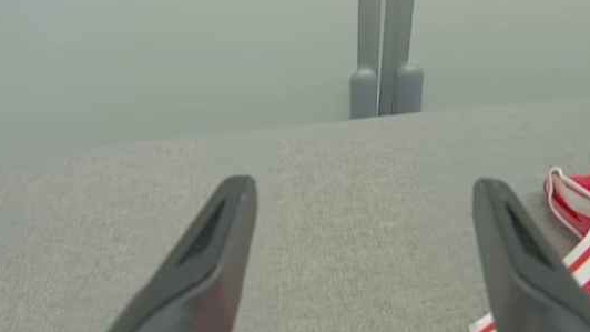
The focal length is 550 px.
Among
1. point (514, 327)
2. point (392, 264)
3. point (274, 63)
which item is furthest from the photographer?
point (274, 63)

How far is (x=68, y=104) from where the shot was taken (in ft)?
2.420

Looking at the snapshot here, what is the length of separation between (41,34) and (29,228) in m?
0.380

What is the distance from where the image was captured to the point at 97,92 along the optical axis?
73.4 centimetres

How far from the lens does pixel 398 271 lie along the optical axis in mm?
319

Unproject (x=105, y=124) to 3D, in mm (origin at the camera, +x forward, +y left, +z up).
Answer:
(766, 255, 56)

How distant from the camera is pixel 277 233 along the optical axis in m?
0.350

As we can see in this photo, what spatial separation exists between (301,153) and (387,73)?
1.343 ft

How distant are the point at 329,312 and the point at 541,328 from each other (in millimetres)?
235

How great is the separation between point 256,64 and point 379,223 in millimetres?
443

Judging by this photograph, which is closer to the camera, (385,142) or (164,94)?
(385,142)

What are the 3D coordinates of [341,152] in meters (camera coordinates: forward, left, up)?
(0.419, -0.036, 0.011)

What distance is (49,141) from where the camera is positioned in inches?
30.03

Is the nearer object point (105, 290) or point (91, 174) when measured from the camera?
point (105, 290)

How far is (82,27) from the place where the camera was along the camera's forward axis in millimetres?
677

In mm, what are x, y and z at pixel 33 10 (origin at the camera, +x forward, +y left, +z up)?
(657, 302, 181)

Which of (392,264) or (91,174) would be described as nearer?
(392,264)

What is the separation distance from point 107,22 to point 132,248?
418 millimetres

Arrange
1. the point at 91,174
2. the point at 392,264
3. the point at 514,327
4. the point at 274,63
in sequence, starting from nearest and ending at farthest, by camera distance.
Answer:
1. the point at 514,327
2. the point at 392,264
3. the point at 91,174
4. the point at 274,63

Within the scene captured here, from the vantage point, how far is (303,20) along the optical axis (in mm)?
713

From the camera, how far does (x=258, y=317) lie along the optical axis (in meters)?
0.302

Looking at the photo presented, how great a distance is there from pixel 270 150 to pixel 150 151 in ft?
0.310

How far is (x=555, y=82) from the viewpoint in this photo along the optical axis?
83.3 centimetres
